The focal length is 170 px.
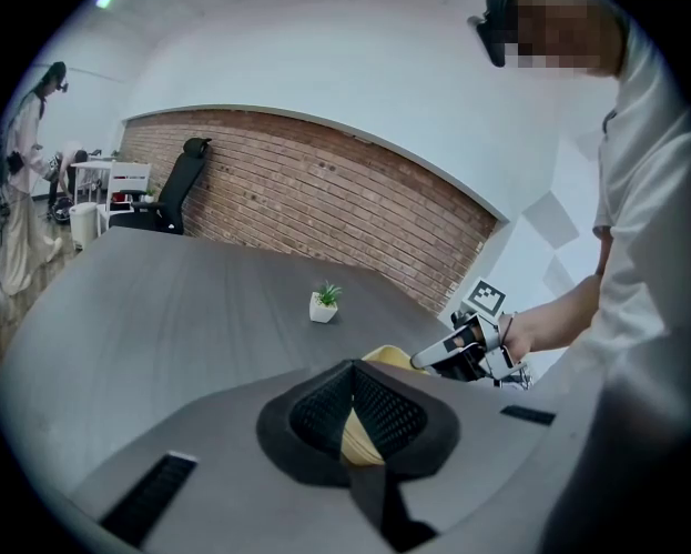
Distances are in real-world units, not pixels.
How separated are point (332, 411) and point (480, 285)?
296mm

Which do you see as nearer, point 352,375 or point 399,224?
point 352,375

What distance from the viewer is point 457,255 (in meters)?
0.941

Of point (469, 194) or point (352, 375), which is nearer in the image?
point (352, 375)

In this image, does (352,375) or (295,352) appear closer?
(352,375)

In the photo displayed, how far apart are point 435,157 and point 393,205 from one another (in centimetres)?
35.4

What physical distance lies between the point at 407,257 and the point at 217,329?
993 mm

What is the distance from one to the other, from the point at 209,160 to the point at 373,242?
4.879ft

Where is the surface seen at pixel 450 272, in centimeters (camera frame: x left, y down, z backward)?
(-68.3, -2.9, -97.8)

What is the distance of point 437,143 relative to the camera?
2.175ft

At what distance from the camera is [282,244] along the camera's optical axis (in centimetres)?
109.5

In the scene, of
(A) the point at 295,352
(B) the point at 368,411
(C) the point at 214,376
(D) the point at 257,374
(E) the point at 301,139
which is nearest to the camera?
(B) the point at 368,411

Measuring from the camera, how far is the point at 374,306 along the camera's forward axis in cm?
55.5

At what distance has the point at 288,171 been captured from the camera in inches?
37.24

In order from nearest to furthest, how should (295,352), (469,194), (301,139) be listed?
1. (295,352)
2. (469,194)
3. (301,139)

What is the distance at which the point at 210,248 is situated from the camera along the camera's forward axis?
1.345ft

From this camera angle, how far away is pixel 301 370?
0.773ft

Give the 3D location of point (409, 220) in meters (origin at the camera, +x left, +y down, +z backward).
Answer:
(-0.382, -0.338, -0.931)

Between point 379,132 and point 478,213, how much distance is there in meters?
0.753

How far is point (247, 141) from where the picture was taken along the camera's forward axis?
910 mm

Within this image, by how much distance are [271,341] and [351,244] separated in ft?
2.767

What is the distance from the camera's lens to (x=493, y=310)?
210 mm

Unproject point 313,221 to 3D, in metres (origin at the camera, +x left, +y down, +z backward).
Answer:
(0.204, -0.351, -1.019)
